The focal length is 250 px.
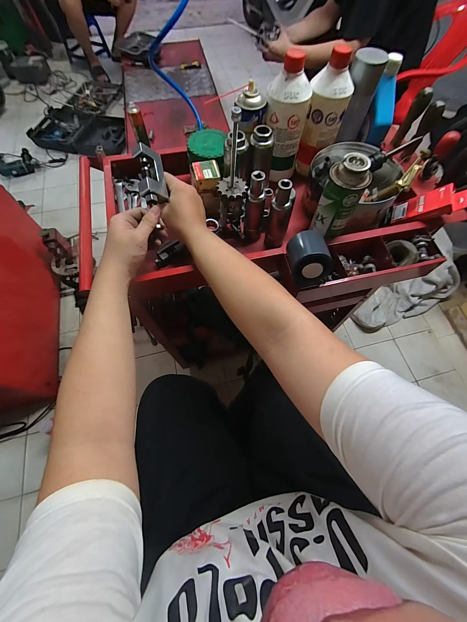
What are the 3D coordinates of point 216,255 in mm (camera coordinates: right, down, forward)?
(-27, -88, 400)

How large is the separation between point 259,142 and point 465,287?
146.3 centimetres

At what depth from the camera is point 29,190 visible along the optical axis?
5.590 ft

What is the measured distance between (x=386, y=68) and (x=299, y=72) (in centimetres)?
21.0

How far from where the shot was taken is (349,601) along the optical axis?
2.56 inches

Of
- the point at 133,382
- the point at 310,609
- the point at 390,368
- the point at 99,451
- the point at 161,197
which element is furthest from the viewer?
the point at 390,368

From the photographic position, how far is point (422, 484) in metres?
0.164

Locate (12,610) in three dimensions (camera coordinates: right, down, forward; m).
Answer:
(-0.151, 0.206, 0.167)

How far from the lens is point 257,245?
56.1cm

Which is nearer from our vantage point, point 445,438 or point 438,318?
point 445,438

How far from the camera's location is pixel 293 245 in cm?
39.4

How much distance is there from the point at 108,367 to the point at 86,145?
2095 mm

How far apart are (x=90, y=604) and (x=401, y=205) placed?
0.749m

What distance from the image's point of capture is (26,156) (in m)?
1.760

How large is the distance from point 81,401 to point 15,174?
2136mm

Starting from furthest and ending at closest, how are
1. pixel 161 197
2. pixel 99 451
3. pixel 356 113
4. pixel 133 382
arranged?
pixel 356 113, pixel 161 197, pixel 133 382, pixel 99 451

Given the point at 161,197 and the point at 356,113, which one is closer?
the point at 161,197

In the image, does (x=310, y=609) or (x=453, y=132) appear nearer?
(x=310, y=609)

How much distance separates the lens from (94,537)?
0.694 feet

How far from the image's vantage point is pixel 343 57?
0.468 m

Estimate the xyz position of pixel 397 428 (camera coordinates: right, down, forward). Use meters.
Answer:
(0.130, 0.093, 0.192)

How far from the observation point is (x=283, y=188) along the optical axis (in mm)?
437

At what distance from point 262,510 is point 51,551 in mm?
274
